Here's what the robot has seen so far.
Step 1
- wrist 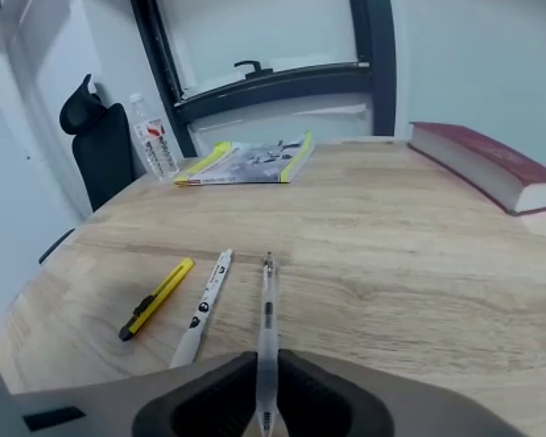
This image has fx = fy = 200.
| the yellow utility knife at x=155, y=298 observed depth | 0.157 m |
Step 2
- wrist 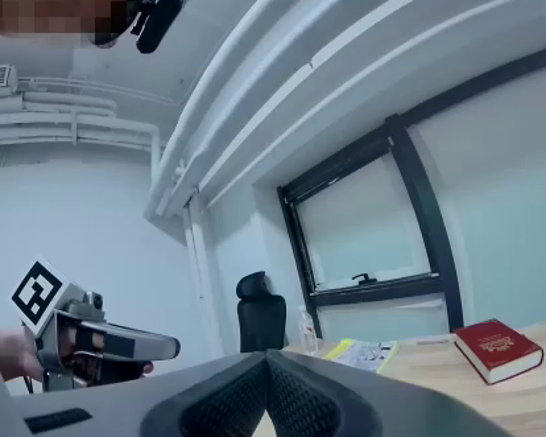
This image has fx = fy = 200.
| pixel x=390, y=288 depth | 0.996 m |
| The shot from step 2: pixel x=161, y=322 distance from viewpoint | 1.433 m |
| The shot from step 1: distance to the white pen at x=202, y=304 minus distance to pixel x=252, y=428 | 0.070 m |
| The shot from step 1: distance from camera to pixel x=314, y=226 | 0.215 m |
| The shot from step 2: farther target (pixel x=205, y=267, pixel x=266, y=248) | Pixel x=205, y=267 |
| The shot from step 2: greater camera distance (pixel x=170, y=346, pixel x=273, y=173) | Pixel x=273, y=173 |
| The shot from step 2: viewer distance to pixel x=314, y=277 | 1.426 m |
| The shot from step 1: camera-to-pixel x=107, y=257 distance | 0.251 m |
